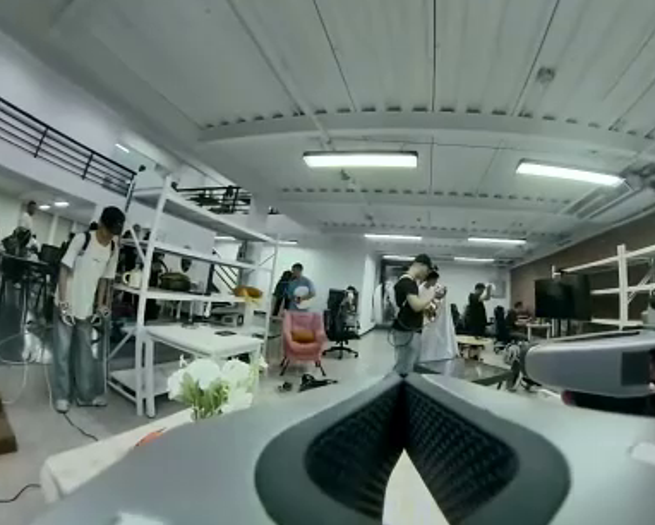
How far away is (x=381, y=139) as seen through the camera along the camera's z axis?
2564 mm

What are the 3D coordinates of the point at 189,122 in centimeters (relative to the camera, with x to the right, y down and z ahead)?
(-167.0, -155.6, 274.9)

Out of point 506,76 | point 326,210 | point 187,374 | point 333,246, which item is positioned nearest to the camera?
point 187,374

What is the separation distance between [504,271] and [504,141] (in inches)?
132.76

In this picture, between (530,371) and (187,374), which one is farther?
(187,374)

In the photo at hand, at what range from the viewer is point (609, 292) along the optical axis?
219.2 centimetres

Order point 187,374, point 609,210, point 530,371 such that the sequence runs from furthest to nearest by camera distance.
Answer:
point 609,210 > point 187,374 > point 530,371

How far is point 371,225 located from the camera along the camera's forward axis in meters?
5.20

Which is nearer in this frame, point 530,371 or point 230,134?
point 530,371

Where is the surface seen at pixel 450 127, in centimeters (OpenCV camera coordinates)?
(102.2, -120.0, 190.7)

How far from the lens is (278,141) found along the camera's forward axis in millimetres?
2993

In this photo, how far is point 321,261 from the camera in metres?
5.64

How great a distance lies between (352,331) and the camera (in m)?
5.10

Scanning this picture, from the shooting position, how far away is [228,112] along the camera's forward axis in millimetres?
2579

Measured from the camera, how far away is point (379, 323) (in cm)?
552.7

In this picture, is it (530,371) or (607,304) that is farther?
(607,304)

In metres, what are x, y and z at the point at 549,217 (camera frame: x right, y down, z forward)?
(3.628, -0.749, 3.198)

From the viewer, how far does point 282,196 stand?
456.1 cm

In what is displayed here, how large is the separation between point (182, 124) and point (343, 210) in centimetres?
292.3

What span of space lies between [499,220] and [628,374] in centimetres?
496.7

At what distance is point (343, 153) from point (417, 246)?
10.232ft

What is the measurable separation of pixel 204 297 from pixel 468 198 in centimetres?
385.1

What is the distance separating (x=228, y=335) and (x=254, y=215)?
2323 mm
